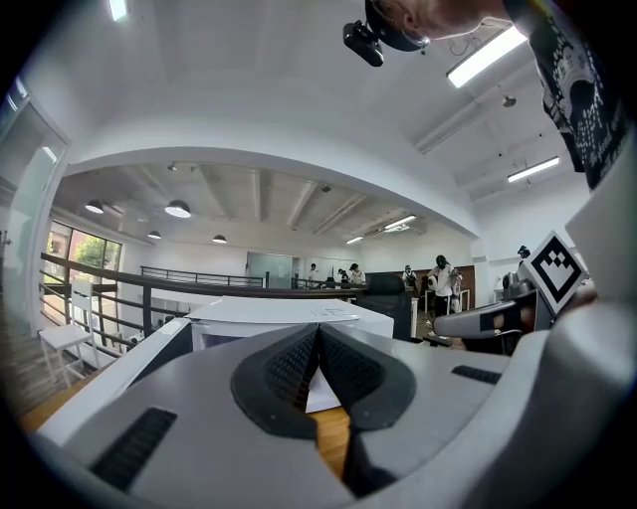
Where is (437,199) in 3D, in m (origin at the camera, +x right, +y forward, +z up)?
(2.048, 2.107, 0.890)

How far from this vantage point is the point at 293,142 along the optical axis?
50.90 inches

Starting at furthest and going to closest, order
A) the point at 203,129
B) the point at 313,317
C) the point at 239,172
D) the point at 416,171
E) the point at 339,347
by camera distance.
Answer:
the point at 239,172 > the point at 416,171 > the point at 203,129 > the point at 313,317 > the point at 339,347

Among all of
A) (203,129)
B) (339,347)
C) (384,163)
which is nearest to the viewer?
(339,347)

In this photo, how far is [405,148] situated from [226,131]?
2.623 m

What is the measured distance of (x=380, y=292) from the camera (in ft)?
3.738

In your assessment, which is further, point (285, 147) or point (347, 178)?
point (347, 178)

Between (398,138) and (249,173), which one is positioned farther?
(249,173)

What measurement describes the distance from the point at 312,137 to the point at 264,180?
2876mm

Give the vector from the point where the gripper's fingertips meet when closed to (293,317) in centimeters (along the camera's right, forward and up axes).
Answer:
(-6.1, 18.7, -8.7)

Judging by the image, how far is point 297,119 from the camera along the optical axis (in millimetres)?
1381

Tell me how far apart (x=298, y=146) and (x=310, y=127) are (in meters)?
0.397

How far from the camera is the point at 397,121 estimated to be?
1920mm

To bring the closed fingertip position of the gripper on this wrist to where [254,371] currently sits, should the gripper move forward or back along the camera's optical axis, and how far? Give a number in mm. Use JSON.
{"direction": "back", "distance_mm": 58}

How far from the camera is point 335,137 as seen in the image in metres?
1.526

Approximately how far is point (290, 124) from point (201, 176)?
318.7 cm

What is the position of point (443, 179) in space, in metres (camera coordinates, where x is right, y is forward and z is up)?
(2.587, 2.395, 1.483)

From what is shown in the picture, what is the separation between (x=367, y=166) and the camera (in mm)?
1604

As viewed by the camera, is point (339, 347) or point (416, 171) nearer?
point (339, 347)

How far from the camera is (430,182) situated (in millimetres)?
2133

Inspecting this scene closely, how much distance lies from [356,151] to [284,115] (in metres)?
0.948

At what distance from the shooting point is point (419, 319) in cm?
319.7

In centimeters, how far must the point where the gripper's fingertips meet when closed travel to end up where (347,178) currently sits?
164.2

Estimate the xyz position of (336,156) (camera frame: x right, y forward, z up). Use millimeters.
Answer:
(201, 1457, 1021)

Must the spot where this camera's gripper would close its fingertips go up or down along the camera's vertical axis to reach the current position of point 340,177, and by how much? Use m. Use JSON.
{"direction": "up", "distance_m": 0.833}

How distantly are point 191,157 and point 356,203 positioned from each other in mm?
3951

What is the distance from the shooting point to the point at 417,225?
4.359 m
